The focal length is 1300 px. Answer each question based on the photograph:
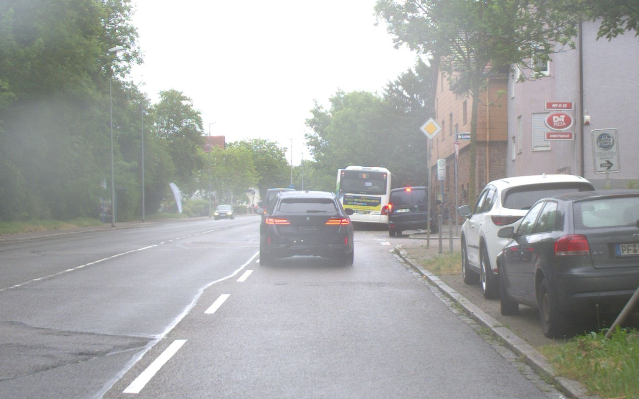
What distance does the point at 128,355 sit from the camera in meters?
11.4

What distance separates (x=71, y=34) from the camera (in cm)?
6097

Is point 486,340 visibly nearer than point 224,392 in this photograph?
No

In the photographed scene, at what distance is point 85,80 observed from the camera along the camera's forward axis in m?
60.0

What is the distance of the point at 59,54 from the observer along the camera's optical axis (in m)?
60.8

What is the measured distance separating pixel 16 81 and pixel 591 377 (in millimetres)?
43273

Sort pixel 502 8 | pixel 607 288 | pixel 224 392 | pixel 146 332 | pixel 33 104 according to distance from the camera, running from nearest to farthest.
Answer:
pixel 224 392
pixel 607 288
pixel 146 332
pixel 502 8
pixel 33 104

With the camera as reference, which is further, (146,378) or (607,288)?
(607,288)

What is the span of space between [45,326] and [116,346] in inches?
63.4

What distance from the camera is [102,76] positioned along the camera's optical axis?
61.9 meters

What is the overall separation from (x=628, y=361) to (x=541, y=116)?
3924 centimetres

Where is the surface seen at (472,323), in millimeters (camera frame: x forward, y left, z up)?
(14640, -1730, -1386)

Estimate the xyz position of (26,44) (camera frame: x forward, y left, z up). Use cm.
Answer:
(5625, 1265, 665)

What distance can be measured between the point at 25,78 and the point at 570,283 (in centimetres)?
4627

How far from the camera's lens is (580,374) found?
10179 millimetres

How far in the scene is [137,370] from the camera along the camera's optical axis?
10.5 metres

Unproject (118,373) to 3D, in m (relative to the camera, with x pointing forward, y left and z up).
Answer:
(10.26, 1.58, -1.37)

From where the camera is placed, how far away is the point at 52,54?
60.7m

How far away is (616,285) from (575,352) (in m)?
1.56

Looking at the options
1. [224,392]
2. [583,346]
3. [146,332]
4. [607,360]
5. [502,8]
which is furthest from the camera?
[502,8]

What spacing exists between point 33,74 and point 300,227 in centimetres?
3329

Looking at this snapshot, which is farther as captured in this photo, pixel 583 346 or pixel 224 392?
pixel 583 346

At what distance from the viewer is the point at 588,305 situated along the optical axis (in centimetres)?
1237
